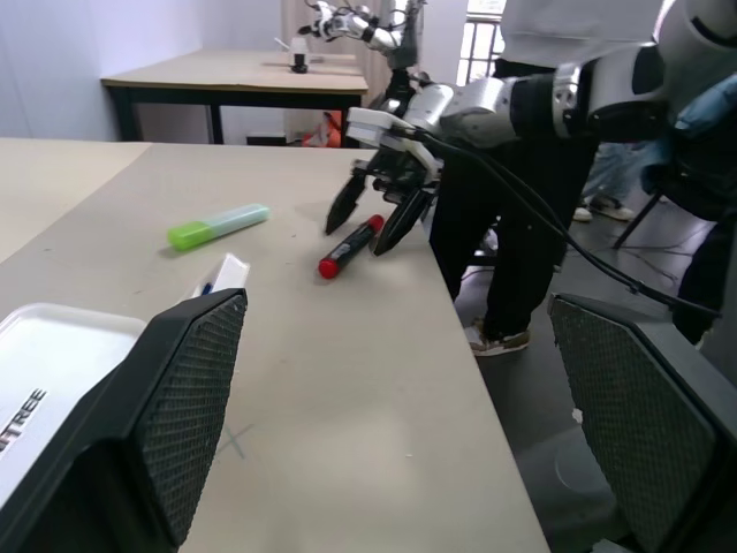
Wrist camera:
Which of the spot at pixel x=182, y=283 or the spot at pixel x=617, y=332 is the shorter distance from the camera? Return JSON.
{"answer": "spot at pixel x=617, y=332"}
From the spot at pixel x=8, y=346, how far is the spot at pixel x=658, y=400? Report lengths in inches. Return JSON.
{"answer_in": 14.8}
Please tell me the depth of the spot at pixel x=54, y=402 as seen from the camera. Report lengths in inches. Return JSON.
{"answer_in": 10.2}
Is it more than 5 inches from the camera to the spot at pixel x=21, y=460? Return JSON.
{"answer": true}
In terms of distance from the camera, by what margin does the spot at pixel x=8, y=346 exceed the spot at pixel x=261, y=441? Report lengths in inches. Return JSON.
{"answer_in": 2.3}
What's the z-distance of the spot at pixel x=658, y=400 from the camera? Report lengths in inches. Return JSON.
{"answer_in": 2.6}
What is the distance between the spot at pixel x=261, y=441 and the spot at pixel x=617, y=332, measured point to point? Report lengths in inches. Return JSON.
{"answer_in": 8.4}
